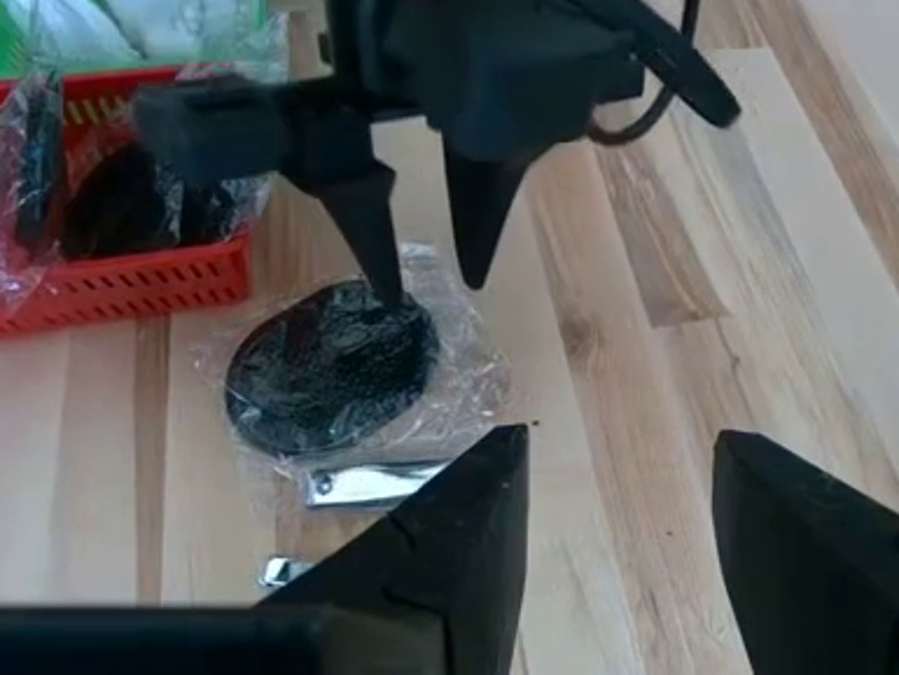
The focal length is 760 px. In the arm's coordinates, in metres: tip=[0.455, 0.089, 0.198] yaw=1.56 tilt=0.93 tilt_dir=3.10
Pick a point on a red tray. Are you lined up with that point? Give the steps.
Red tray: pixel (143, 281)
Going straight down, the gripper lands at: (553, 670)
Offset right in the picture ≈ -0.176 m
Offset up in the picture ≈ 0.141 m
Picture right, in the arm's axes = (cos(yaw), sin(yaw)) = (cos(1.56), sin(1.56)) = (0.011, 1.000)
Picture up, in the arm's axes = (-sin(yaw), cos(yaw)) = (-1.000, 0.011)
Move = offset right * picture right + offset up * picture up = -0.176 * (0.011, 1.000) + 0.141 * (-1.000, 0.011) = (-0.143, -0.174) m
Target = tip + move = (0.455, 0.089) + (-0.143, -0.174) = (0.312, -0.085) m
Distance to move = sqrt((-0.143)^2 + (-0.174)^2) = 0.225 m
Lined up (within 0.02 m)? 0.225 >= 0.02, so no
